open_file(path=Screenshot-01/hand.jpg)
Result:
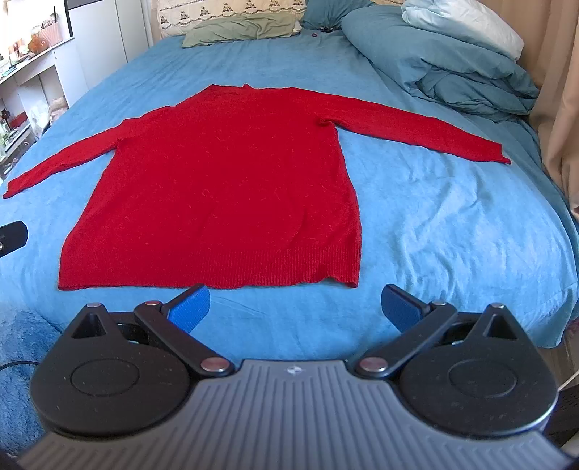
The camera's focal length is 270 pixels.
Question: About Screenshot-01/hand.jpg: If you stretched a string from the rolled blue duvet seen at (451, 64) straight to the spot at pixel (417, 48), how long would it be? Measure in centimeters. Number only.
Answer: 11.7

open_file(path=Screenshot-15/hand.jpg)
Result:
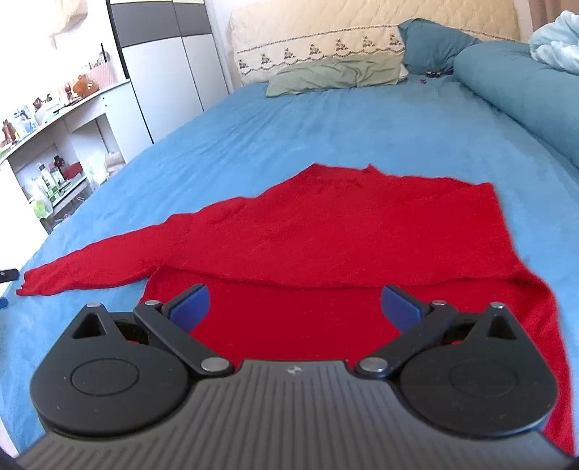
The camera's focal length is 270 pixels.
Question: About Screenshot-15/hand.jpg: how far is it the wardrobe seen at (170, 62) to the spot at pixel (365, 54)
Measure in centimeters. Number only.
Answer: 104.8

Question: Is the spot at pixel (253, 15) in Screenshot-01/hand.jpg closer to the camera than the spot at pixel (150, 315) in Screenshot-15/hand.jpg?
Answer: no

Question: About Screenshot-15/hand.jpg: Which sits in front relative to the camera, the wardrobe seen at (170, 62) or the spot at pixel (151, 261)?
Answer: spot at pixel (151, 261)

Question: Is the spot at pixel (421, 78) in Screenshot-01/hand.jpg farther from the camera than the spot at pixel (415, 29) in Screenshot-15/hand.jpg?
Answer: no

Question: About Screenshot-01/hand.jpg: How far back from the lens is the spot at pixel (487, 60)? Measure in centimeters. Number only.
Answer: 50.5

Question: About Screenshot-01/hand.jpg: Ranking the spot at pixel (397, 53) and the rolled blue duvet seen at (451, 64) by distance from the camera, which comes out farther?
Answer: spot at pixel (397, 53)

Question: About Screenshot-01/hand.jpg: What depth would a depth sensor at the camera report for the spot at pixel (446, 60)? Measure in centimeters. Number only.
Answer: 55.4

